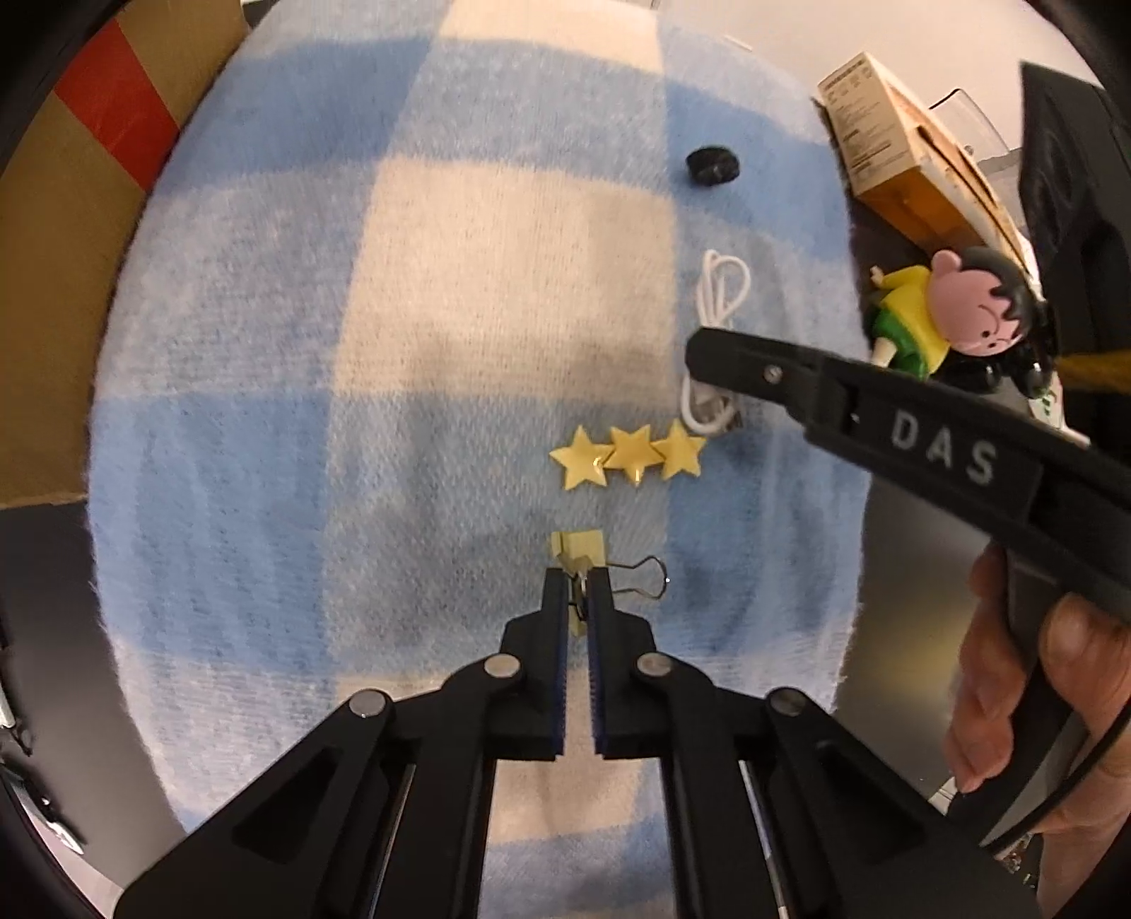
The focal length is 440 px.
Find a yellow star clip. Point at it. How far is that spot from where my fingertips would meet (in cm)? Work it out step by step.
Where the fingertips would meet: pixel (574, 581), depth: about 13.1 cm
Yellow star clip: pixel (583, 461), depth: about 15.1 cm
Forward = object depth - fingertip depth = 15.1 - 13.1 = 2.0 cm
Right of the fingertips: about 0.3 cm
Down from the fingertips: about -3.7 cm
Distance = sqrt(forward^2 + right^2 + down^2) = sqrt(2.0^2 + 0.3^2 + (-3.7)^2) = 4.2 cm
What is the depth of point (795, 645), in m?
0.19
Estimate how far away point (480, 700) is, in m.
0.07
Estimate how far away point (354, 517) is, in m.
0.13
